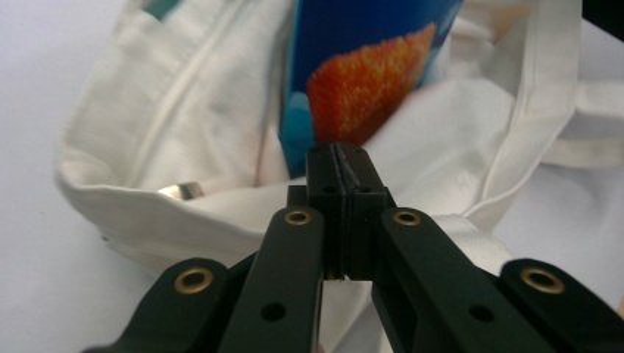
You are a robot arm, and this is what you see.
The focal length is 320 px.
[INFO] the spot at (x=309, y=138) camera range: 16 centimetres
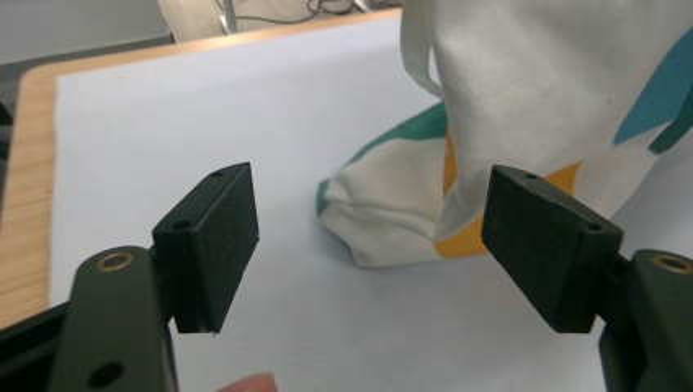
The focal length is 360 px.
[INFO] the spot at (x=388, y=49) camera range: 42 centimetres
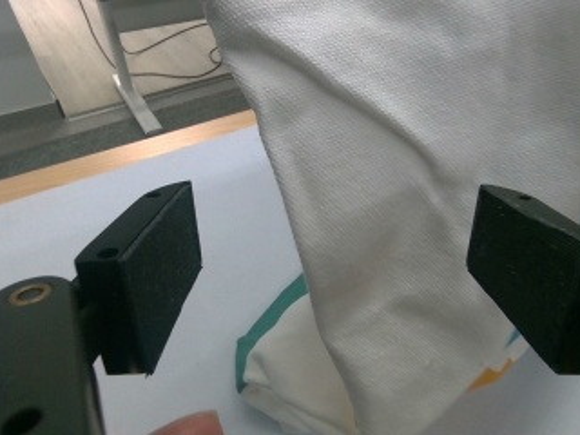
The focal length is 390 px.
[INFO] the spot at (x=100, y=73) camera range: 184 centimetres
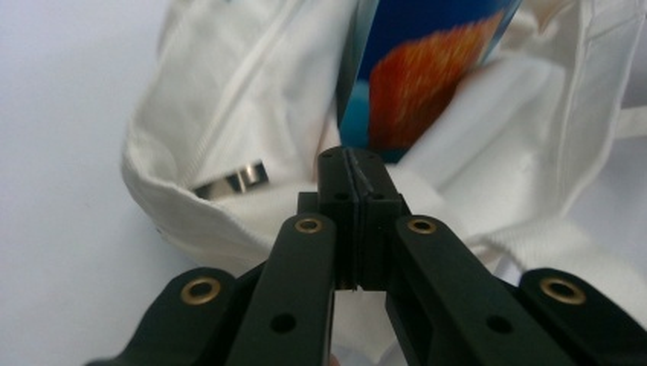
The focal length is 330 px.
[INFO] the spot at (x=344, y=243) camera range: 9 centimetres
